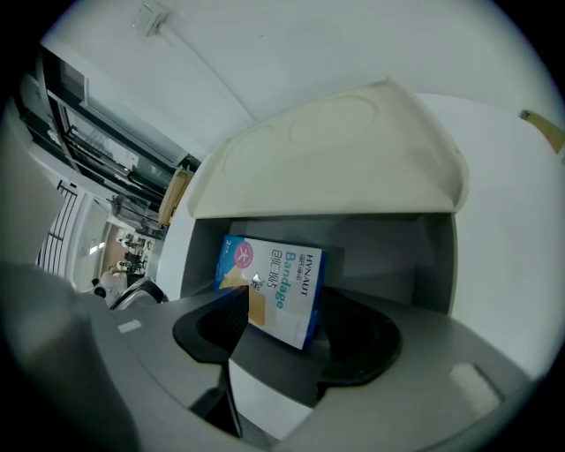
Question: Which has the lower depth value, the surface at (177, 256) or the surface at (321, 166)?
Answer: The surface at (321, 166).

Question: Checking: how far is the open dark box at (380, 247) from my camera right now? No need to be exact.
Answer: 0.09 m.

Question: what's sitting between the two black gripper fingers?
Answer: a bandage box

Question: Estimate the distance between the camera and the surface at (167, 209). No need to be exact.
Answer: 0.51 m.

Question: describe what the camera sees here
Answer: A fisheye wrist view of a gripper with black fingers around a blue and white bandage box in a grey compartment with a cream lid or flap behind it, on a white surface in a room.

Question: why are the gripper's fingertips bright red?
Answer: they aren't, they're black

